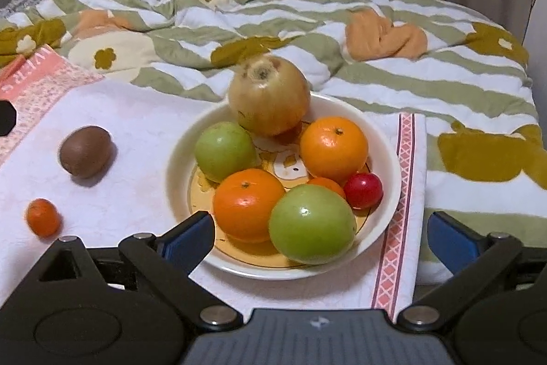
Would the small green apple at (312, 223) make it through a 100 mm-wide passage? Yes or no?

yes

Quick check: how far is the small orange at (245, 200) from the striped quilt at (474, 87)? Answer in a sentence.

The estimated distance from the striped quilt at (474, 87) to the small orange at (245, 200) is 645 mm.

